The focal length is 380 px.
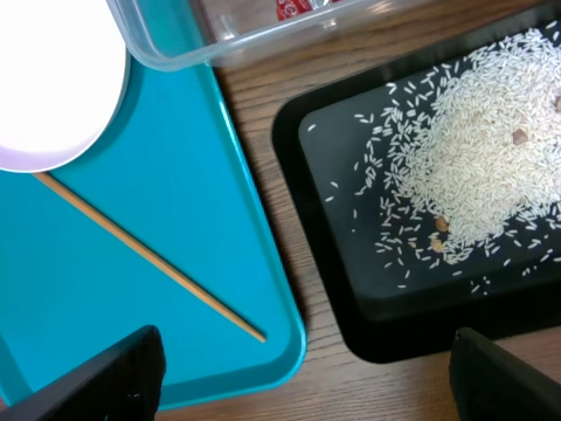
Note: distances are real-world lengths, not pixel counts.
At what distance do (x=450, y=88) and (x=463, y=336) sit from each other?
0.655 ft

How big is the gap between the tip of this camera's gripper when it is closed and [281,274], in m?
0.188

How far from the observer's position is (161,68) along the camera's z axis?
0.590ft

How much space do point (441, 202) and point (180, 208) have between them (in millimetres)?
194

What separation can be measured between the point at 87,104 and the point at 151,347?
25.4 centimetres

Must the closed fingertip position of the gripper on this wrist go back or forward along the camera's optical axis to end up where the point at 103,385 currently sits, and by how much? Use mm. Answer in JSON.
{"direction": "back", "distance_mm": 23}

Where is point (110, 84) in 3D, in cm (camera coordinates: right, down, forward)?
(-12.2, -9.1, 28.1)

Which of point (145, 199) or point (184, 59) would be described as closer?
point (184, 59)

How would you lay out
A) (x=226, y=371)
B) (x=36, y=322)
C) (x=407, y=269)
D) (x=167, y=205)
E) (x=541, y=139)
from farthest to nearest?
(x=36, y=322), (x=226, y=371), (x=167, y=205), (x=407, y=269), (x=541, y=139)

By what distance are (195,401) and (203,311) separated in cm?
8.2

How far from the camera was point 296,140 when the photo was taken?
269mm

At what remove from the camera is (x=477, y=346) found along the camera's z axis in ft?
0.259

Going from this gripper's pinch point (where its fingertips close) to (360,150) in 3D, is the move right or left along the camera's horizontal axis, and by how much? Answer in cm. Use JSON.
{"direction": "right", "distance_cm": 5.0}

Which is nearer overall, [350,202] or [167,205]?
[350,202]

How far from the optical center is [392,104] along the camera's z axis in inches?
9.83

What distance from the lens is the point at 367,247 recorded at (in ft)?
0.911

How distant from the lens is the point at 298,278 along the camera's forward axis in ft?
0.974

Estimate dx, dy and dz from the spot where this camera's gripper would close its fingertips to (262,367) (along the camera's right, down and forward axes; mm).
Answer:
(-21, 97, 225)

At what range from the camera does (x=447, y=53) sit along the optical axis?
23.4 centimetres

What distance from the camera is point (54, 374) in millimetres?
372

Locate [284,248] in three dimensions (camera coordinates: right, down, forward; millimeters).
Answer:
(4, 29, 293)

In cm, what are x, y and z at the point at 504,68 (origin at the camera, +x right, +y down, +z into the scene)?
(14.2, -9.0, 22.9)

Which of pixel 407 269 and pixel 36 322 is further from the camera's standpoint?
pixel 36 322

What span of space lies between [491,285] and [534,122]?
117 millimetres

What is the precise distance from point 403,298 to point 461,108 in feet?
0.467

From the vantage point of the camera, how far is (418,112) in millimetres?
247

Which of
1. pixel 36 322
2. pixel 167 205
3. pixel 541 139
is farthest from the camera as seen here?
pixel 36 322
